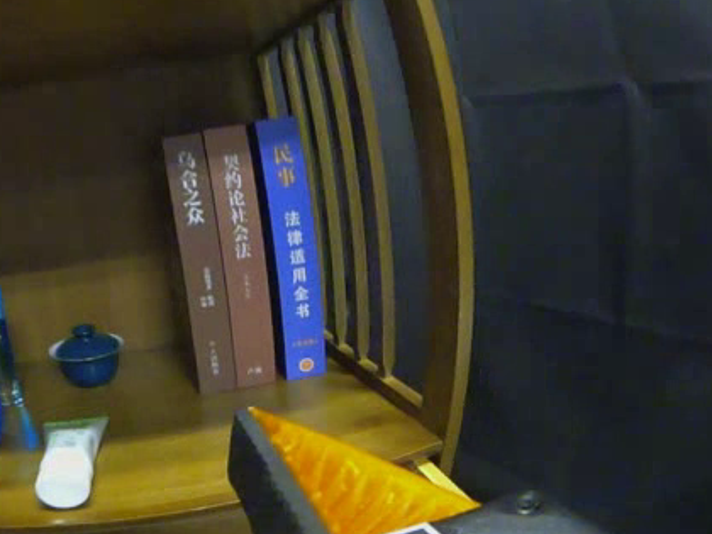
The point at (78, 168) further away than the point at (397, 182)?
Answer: nope
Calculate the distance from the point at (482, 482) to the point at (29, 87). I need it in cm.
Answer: 107.5
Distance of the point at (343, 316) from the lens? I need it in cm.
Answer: 53.8
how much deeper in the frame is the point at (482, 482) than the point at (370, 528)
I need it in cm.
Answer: 91.4
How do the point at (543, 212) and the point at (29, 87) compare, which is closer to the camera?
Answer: point at (29, 87)
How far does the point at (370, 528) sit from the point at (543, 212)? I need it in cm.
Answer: 82.5
